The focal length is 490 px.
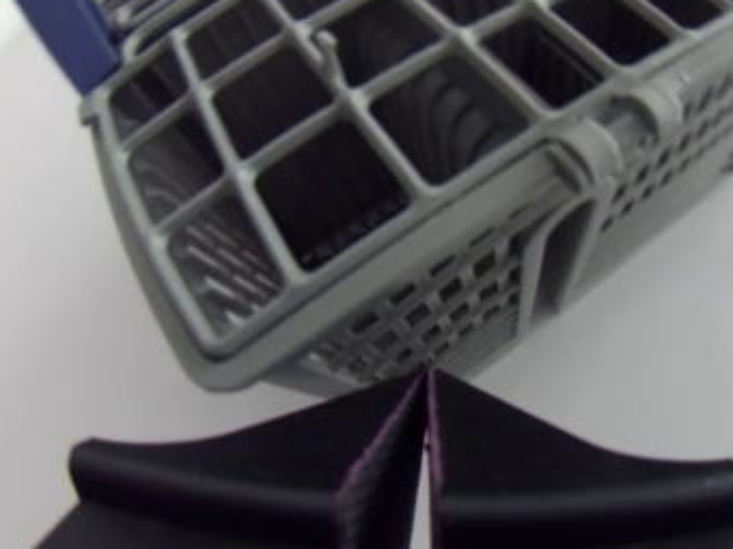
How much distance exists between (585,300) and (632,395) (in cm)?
3.8

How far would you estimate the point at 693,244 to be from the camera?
15.3cm

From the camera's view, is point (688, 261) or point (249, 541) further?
point (688, 261)

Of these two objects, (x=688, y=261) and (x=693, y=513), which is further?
(x=688, y=261)

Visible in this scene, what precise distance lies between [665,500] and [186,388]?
0.187 meters

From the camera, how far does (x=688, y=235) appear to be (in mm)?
155

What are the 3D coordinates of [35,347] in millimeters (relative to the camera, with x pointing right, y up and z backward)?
(-184, -41, -222)

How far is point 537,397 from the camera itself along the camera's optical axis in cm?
15.3

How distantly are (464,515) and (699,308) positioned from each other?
155 millimetres

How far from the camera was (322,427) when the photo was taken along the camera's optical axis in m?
0.069

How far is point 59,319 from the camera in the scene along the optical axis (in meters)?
0.223

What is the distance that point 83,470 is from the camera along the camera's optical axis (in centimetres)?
4.3

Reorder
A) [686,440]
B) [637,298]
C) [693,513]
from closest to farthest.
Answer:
[693,513], [686,440], [637,298]

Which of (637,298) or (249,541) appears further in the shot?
(637,298)

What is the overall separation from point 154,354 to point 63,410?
68mm

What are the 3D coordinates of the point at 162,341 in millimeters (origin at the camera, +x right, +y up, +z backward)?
(-90, -29, -200)

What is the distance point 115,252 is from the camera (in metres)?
0.225

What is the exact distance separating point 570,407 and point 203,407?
13.8cm

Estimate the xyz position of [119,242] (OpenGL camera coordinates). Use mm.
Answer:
(-126, 15, -226)

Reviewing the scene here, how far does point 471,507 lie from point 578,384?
5.13 inches

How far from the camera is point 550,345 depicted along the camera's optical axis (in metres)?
0.157

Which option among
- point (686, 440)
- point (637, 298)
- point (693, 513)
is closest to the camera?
point (693, 513)

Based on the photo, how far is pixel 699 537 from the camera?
3.3 cm
